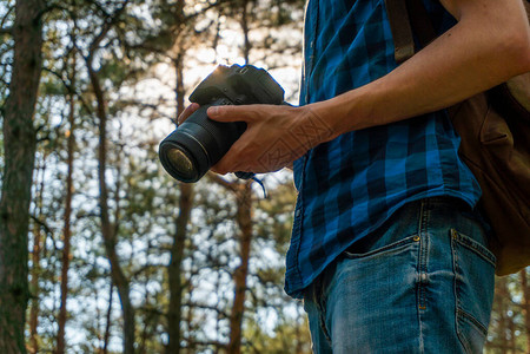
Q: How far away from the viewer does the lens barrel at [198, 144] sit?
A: ~100.8 cm
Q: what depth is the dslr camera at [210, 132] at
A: ~101.9 cm
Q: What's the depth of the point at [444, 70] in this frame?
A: ~90.6 cm
